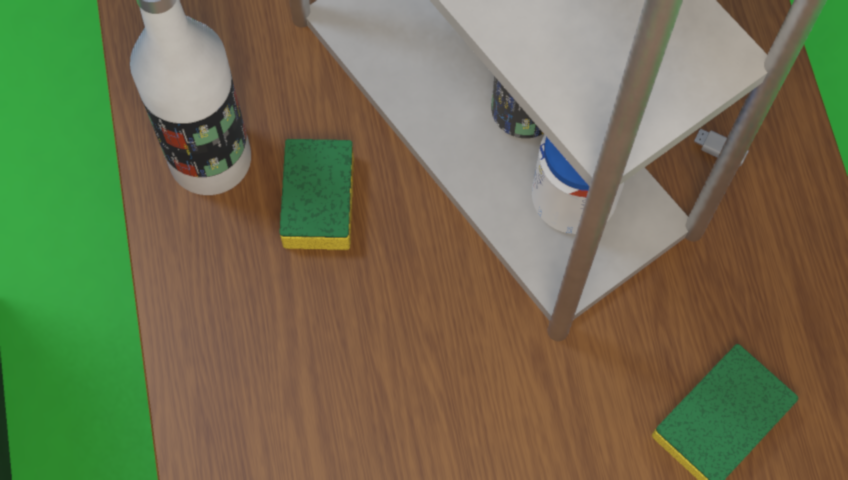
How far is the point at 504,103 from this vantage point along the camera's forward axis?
123.2cm

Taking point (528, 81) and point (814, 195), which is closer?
point (528, 81)

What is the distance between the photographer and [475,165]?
50.15 inches

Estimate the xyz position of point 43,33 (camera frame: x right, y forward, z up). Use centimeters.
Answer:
(-61.8, 228.3, 33.5)

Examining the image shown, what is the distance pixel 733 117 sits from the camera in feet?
4.296

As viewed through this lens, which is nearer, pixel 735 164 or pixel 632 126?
pixel 632 126

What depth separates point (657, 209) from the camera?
125.9 cm

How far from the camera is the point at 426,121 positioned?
1289 millimetres

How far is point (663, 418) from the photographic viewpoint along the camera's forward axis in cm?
120.6

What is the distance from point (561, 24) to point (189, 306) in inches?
17.67

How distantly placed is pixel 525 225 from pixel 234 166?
264 millimetres

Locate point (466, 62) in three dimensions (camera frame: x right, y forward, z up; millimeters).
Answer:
(40, 1311, 166)

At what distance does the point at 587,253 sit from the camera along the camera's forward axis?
3.363 ft

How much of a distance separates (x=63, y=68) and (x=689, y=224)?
133.1 centimetres

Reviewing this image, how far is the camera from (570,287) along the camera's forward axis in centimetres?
109.8

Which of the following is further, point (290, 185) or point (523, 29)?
point (290, 185)

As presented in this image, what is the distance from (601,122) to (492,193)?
0.316 m
